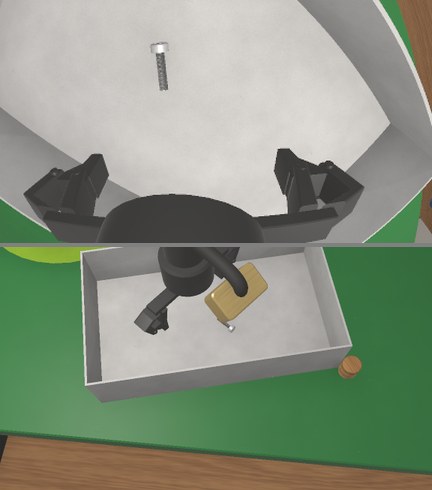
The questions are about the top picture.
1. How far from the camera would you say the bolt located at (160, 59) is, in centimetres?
11.3
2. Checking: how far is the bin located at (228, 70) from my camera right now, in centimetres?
12.5
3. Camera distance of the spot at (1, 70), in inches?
4.2
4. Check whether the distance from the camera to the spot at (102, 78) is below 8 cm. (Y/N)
N
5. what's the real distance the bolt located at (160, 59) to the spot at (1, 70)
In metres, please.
0.125
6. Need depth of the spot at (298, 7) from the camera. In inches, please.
4.4
